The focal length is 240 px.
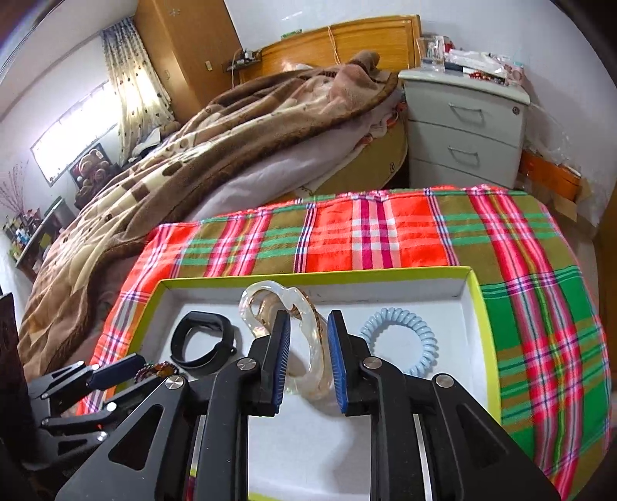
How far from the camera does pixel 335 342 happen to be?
94 millimetres

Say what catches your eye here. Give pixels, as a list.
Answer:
- pale blue spiral hair tie (399,339)

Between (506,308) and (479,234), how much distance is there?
78 millimetres

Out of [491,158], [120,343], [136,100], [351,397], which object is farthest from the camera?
[136,100]

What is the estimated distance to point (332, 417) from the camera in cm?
12.6

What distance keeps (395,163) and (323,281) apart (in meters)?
0.69

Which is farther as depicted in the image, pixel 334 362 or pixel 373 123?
pixel 373 123

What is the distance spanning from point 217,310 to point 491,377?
0.22 meters

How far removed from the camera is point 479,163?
53.4 cm

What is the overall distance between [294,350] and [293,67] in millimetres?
1582

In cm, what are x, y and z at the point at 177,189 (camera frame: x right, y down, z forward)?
(-26.7, -14.4, 42.2)

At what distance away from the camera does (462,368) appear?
0.12 meters

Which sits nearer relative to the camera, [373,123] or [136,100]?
[373,123]

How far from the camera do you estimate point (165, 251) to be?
288 millimetres

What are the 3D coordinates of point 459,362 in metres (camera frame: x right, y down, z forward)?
(0.102, 0.070, 0.124)

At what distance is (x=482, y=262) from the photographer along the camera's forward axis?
0.17 meters

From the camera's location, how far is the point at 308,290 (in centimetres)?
17.6

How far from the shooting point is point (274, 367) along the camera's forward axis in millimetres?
79
